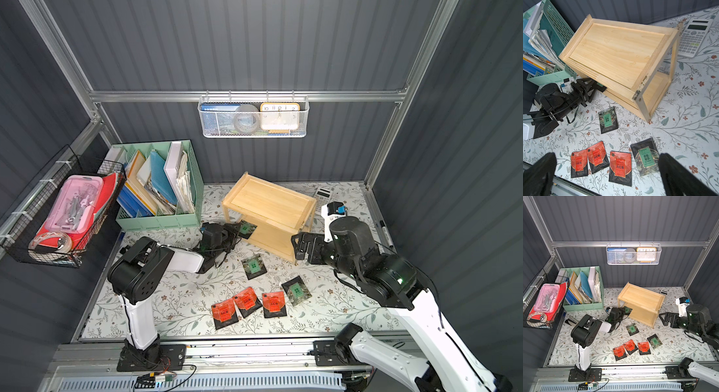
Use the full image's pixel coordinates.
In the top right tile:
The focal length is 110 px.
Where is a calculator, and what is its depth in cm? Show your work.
Position in the image: (693, 37)
Opposite edges: (682, 56), (701, 18)
Span in pixels = √((701 − 682)² + (56 − 18)²) = 42 px
Real span ≈ 17.4 cm
Depth = focal length × real span ÷ span in pixels = 110 × 17.4 ÷ 42 = 45.6 cm
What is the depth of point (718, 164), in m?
0.29
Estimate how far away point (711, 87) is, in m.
0.36
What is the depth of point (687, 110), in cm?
36.2
